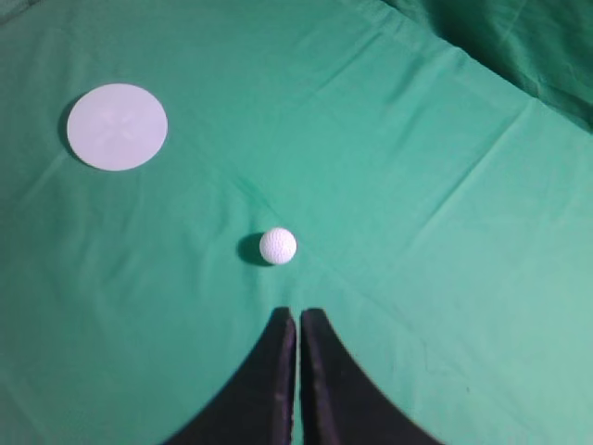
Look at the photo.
How far from the camera would you say the spot at x=293, y=99 is, in cm?
Answer: 61.4 cm
Could you estimate how far the spot at x=484, y=14 is from the camera, in cm?
Answer: 60.1 cm
Need depth of the spot at x=11, y=127 from the camera. [cm]
Answer: 58.9 cm
I wonder if the spot at x=321, y=380 is further away from the camera than the spot at x=475, y=336. (Y/N)
Answer: N
What's the length of the vector from the spot at x=321, y=380 to the spot at x=484, y=14, in cm?
Answer: 63.8 cm
